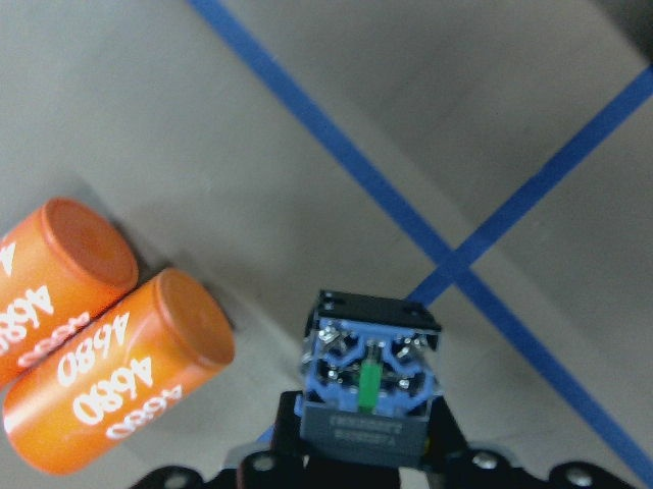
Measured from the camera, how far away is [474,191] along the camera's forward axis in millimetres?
217

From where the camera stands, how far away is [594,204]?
21.4 centimetres

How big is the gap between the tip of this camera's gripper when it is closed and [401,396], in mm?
37

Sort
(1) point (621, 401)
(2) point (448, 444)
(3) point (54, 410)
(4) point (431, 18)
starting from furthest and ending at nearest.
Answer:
(1) point (621, 401) → (4) point (431, 18) → (3) point (54, 410) → (2) point (448, 444)

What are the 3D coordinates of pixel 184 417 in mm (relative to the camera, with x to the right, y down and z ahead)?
(-74, 87, 238)

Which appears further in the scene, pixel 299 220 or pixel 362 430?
pixel 299 220

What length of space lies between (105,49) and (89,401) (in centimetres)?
15.7

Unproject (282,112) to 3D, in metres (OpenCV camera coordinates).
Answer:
(-0.023, -0.061, 0.219)

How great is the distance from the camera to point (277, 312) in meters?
0.229

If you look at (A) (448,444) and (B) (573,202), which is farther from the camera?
(B) (573,202)

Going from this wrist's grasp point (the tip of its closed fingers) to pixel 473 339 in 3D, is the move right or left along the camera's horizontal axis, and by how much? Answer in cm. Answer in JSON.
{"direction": "right", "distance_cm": 5.7}

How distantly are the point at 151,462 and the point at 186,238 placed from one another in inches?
4.62

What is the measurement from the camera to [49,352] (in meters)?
0.204

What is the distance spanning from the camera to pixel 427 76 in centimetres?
21.1

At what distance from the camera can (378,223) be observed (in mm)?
222

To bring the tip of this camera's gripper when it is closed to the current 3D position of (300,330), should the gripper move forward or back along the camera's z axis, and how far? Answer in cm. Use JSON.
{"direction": "forward", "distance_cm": 7.0}

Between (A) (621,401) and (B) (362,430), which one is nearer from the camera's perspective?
(B) (362,430)

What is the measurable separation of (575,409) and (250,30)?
0.780 feet

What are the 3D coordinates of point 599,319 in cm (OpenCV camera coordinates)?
(12.7, 3.6, 22.3)

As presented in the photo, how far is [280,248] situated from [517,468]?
143mm

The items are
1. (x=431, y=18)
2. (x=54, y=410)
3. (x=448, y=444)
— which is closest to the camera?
(x=448, y=444)

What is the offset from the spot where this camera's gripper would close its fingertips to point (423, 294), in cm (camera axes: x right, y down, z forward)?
(3.2, -3.4, 6.4)

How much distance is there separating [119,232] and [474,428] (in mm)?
198

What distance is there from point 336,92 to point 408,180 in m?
0.053

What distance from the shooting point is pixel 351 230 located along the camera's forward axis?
22.3 centimetres

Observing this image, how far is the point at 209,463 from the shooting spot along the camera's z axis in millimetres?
240

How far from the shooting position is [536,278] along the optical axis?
221 millimetres
